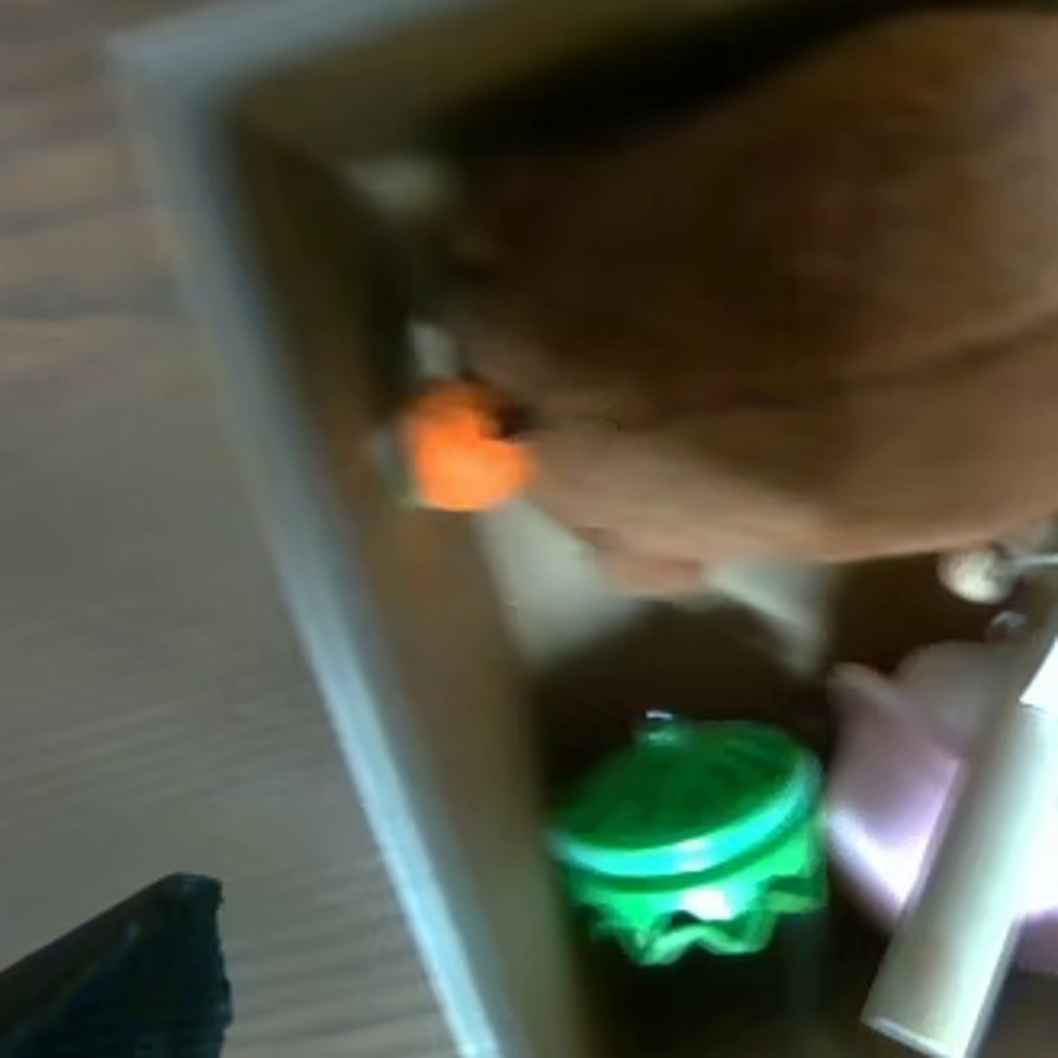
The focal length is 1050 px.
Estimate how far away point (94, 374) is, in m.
0.215
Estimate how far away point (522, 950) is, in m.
0.155
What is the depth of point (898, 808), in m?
0.193
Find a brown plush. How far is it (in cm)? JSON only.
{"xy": [824, 310], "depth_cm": 13.2}
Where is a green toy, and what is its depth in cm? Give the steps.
Location: (689, 850)
Edge pixels: (678, 723), (695, 944)
Apparent size = sqrt((695 - 678)^2 + (944 - 723)^2) = 222 px
True size ≈ 4.5 cm
Distance = focal length * true size / apparent size = 1050 * 4.5 / 222 = 21.3 cm
